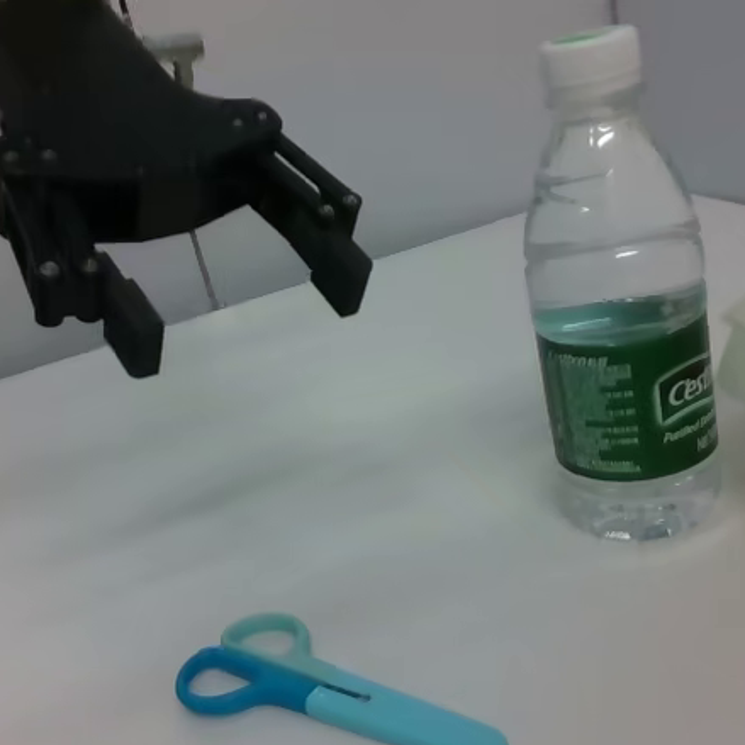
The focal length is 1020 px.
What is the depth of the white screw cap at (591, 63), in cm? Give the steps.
Physical size ≈ 2.9 cm
Endpoints: (544, 73), (639, 54)
Size in pixels = √((639 − 544)² + (73 − 54)²) = 97 px
Depth = focal length × physical size ÷ size in pixels = 1020 × 2.9 ÷ 97 = 30.5 cm
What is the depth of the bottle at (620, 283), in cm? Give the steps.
Physical size ≈ 5.8 cm
Endpoints: (527, 291), (703, 277)
Size in pixels = √((703 − 527)² + (291 − 277)²) = 177 px
Depth = focal length × physical size ÷ size in pixels = 1020 × 5.8 ÷ 177 = 33.4 cm
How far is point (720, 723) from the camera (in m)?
0.295
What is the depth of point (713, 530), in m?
0.379
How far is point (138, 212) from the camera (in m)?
0.326
